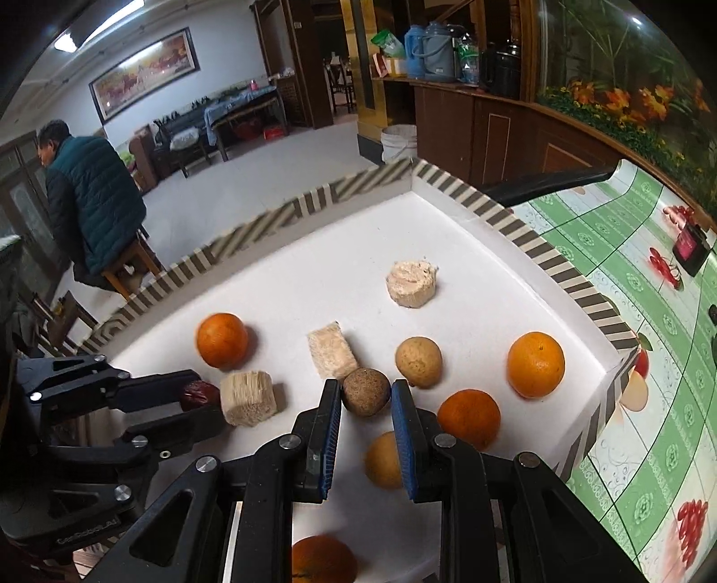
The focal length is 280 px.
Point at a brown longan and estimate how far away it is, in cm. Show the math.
Location: (365, 393)
Edge pixels: (366, 367), (366, 418)
Size in the image = 418 - 367 = 51 px
Real size ≈ 2.3 cm
Distance from the camera = focal length · real size / size in the image = 280 · 2.3 / 51 = 12.6 cm
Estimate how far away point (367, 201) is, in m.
0.21
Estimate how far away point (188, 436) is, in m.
0.10
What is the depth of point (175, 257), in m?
1.64
